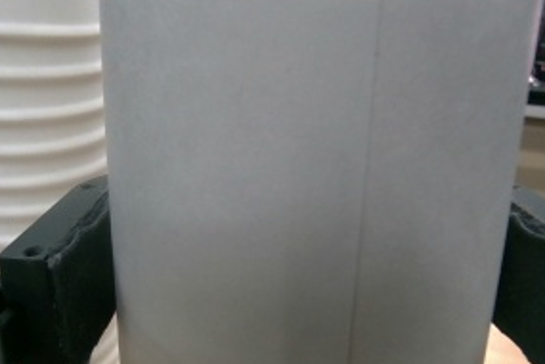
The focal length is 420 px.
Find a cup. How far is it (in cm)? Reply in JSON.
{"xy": [324, 163], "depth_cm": 5.0}
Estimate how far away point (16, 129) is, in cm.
17.4
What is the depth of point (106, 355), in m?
0.246
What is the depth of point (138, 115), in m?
0.056
